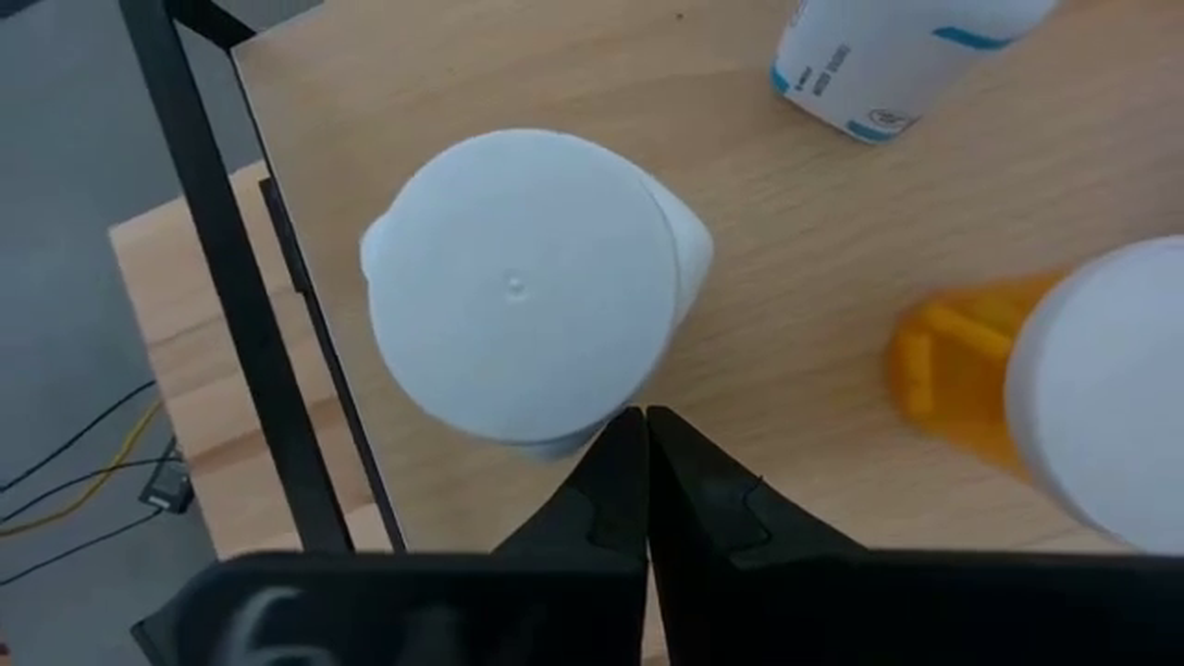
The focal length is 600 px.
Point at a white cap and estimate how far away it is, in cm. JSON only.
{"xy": [1096, 369], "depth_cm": 8.3}
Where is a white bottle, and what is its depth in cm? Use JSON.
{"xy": [874, 54], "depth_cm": 10.6}
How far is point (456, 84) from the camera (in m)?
0.164
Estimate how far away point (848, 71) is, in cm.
11.5
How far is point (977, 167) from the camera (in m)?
0.147
